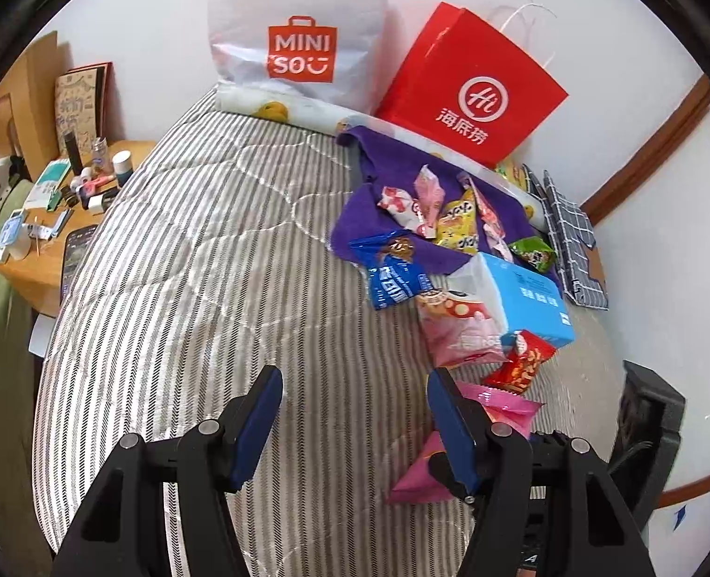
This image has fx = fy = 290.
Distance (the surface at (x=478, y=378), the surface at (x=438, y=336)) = 2.7 in
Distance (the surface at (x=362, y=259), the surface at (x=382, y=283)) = 1.1 in
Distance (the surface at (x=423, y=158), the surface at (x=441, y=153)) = 1.4 in
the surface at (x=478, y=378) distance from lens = 9.6 in
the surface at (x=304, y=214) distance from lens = 10.7 in
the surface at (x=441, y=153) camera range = 15.7 in
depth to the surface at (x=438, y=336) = 8.9 in
